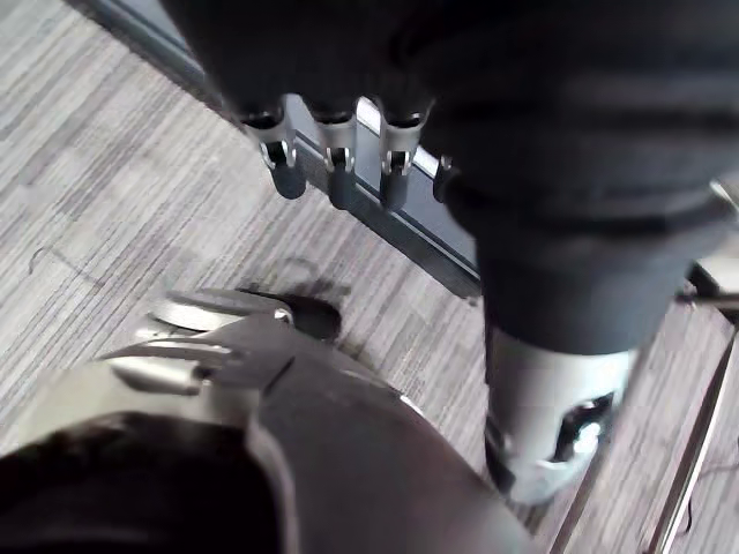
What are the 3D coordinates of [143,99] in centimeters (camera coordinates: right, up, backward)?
(-36.2, 28.8, -53.7)

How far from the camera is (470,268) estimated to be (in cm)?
52.6

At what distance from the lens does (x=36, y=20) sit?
0.502m

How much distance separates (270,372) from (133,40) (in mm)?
652

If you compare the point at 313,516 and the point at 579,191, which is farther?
the point at 313,516

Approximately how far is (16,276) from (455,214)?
662mm

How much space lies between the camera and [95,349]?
0.508m

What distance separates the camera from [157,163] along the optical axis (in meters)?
0.538

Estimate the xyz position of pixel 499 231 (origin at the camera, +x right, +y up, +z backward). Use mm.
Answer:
(23, 11, -67)

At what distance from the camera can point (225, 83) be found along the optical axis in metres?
0.090

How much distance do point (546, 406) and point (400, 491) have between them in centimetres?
4.6

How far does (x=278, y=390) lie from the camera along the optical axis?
119 mm

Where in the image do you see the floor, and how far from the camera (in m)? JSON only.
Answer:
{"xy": [117, 231], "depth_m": 0.520}

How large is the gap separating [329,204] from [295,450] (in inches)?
21.58

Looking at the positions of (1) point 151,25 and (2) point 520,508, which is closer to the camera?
(1) point 151,25

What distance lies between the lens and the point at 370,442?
0.108 metres

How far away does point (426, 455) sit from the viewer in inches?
4.52
